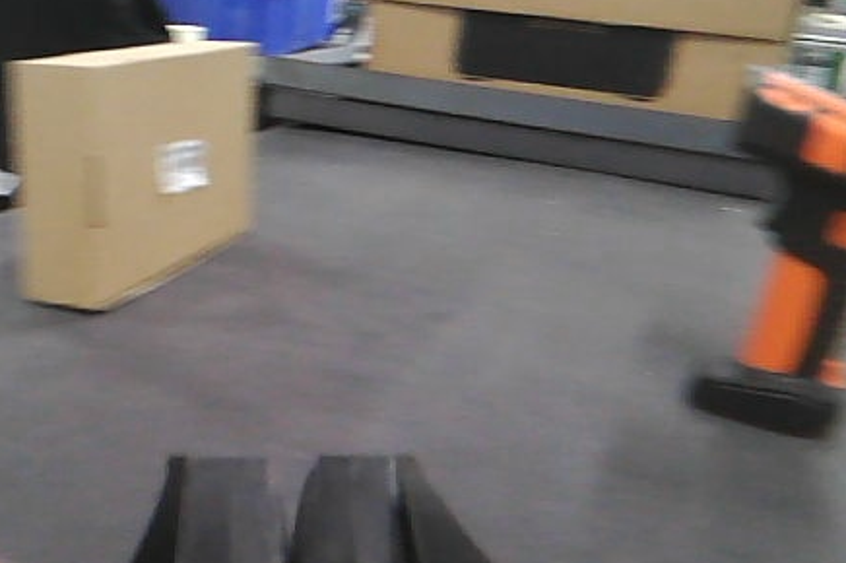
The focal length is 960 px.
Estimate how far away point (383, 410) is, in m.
0.504
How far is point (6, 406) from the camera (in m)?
0.475
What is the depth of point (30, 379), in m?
0.506
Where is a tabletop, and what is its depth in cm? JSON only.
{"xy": [447, 317], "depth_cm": 63.6}
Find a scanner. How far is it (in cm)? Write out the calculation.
Pixel: (810, 268)
Opposite edges: (775, 431), (837, 95)
Span in pixels = √((837 - 775)² + (431 - 95)²) = 342 px
Real span ≈ 17.8 cm
Depth = focal length · real span / span in pixels = 960 · 17.8 / 342 = 50.0 cm
